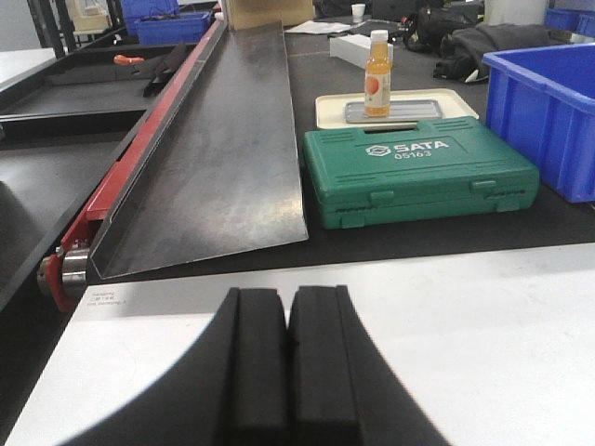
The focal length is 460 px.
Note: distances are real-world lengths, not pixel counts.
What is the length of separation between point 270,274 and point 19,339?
1.234ft

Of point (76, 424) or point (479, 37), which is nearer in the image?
point (76, 424)

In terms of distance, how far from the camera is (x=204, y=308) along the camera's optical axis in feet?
2.116

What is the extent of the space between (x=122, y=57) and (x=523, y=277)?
2314 millimetres

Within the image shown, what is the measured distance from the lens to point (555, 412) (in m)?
0.469

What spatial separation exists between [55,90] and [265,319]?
89.70 inches

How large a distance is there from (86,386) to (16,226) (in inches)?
23.85

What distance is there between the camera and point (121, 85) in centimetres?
205.2

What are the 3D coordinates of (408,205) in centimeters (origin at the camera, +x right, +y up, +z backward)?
(18.4, -0.4, -70.5)

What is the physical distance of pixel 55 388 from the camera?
54.0cm

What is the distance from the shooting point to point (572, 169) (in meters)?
0.709

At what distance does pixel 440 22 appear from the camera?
1.749 m

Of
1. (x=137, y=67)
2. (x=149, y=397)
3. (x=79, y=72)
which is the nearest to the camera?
(x=149, y=397)

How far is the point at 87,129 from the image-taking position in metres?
1.492

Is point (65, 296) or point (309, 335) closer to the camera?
point (309, 335)

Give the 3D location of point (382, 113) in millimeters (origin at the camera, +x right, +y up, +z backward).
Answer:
(230, 219, -1125)

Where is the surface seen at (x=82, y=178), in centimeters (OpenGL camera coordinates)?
(-53.0, 6.3, -118.5)

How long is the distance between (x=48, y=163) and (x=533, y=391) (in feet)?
4.183

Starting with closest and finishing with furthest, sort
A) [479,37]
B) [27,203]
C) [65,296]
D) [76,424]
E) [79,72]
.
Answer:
[76,424]
[65,296]
[27,203]
[479,37]
[79,72]

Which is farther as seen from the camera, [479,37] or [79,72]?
[79,72]

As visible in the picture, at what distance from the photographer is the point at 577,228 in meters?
0.711

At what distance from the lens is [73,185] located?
3.790 feet

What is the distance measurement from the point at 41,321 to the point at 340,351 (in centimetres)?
75.9
